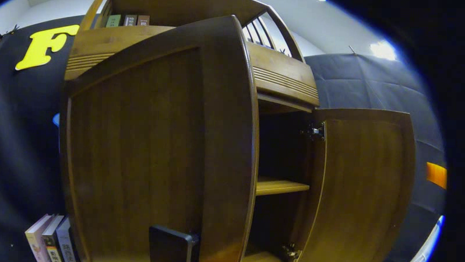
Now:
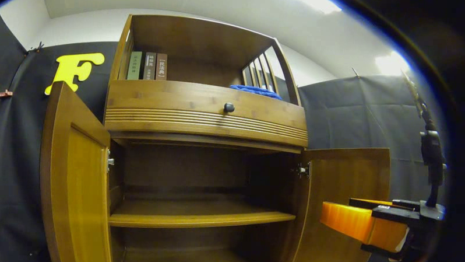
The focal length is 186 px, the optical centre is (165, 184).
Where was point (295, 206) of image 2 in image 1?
[308, 175]
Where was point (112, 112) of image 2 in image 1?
[75, 61]
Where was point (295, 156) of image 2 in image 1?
[306, 115]
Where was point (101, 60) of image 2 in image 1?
[77, 30]
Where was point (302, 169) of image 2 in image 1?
[315, 130]
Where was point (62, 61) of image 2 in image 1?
[36, 37]
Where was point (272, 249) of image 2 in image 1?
[283, 225]
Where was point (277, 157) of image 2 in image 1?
[282, 119]
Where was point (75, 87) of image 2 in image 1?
[48, 58]
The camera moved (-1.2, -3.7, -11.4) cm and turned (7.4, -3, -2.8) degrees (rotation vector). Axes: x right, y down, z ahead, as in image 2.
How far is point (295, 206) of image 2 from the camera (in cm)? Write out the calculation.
Match in image 1: (308, 175)
Lens distortion: too large to triangulate
Depth: about 46.8 cm
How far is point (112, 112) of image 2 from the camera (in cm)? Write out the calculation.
Match in image 1: (75, 61)
Lens distortion: too large to triangulate
Depth: about 38.5 cm
